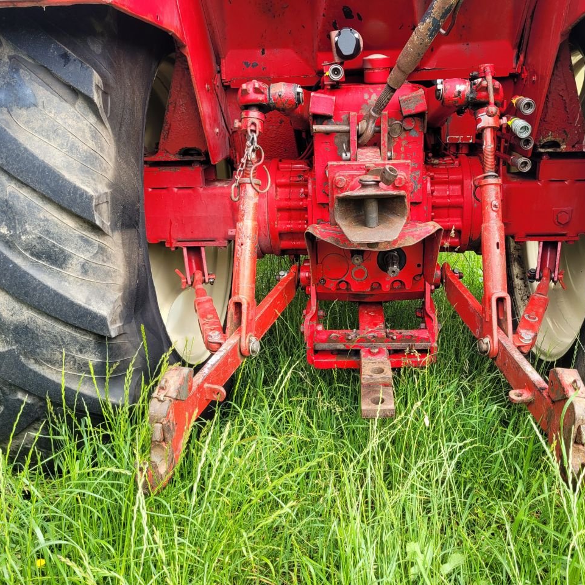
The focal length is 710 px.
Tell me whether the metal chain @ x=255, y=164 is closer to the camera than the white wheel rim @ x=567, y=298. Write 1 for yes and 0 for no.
1
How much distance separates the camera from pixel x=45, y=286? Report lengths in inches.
approximately 53.1 in
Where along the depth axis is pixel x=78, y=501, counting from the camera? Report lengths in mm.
approximately 1402 mm
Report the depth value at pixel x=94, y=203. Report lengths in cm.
approximately 137.9 cm
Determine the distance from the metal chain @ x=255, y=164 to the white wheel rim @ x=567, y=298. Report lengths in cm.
approximately 95.9 cm
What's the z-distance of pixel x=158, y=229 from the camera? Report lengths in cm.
approximately 184.6 cm
